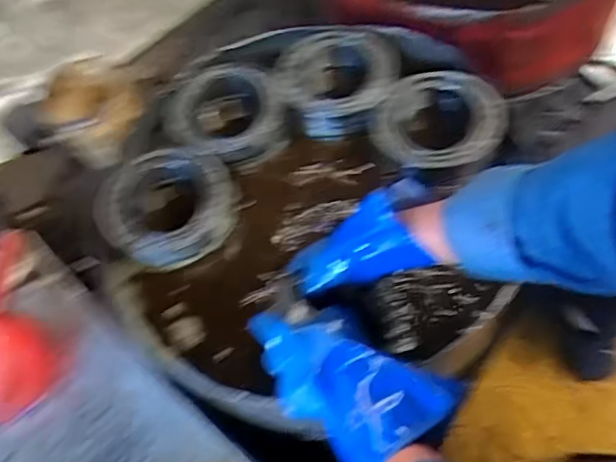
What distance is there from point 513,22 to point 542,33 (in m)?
0.057

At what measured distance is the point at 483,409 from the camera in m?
0.824

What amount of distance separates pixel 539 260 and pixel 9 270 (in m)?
0.751

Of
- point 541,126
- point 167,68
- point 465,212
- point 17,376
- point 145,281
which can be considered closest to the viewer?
point 465,212

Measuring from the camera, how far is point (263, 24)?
117.0 centimetres

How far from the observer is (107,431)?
0.779m

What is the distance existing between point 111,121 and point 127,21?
396 millimetres

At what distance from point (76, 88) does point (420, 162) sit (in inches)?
27.46

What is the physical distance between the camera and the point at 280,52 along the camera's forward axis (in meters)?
0.778

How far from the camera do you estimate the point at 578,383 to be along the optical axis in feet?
2.673

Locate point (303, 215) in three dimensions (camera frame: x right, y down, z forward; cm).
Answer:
(-0.6, -2.0, 69.1)

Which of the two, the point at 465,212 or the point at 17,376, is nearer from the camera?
the point at 465,212

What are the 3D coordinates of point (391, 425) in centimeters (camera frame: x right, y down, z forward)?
(6.6, 15.5, 42.2)

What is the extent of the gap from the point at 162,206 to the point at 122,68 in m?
0.432

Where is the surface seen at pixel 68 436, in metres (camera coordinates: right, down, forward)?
(-0.353, 0.303, 0.783)

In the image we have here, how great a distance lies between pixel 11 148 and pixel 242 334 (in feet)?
2.913

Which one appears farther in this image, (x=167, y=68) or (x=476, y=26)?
(x=167, y=68)

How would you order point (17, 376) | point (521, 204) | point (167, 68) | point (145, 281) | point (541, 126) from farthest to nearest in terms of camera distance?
point (167, 68), point (541, 126), point (17, 376), point (145, 281), point (521, 204)

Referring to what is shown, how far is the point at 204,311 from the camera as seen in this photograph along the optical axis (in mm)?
651

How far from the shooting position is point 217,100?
0.766 meters

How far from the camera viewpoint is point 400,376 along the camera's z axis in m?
0.457

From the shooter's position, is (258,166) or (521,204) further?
(258,166)

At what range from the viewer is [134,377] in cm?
82.5
